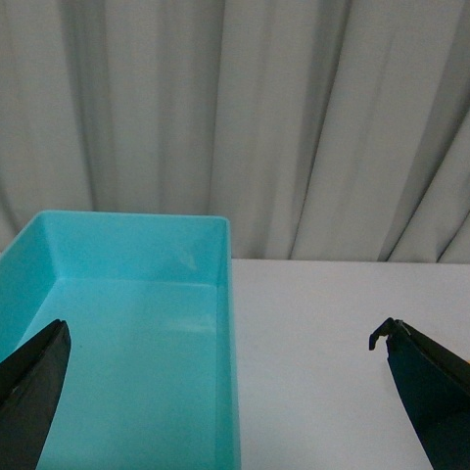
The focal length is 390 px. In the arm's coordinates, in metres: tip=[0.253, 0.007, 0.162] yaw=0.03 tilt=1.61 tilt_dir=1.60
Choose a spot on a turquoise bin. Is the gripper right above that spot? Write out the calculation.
Turquoise bin: at (139, 284)
Going straight down, the gripper lands: below the image
Offset right in the image ≈ -0.063 m
Offset up in the image ≈ 0.364 m
Image right, in the arm's axes = (cos(yaw), sin(yaw)) = (cos(0.03), sin(0.03)) = (1.000, 0.030)
Image up, in the arm's axes = (-sin(yaw), cos(yaw)) = (-0.030, 1.000)
Move = offset right × image right + offset up × image up = -0.063 × (1.000, 0.030) + 0.364 × (-0.030, 1.000) = (-0.074, 0.362) m
Goal = tip + move = (0.253, 0.007) + (-0.074, 0.362) = (0.179, 0.369) m
Length of the move = √((-0.074)² + 0.362²) = 0.369 m
Lined up (within 0.02 m)? 0.369 ≥ 0.02, so no
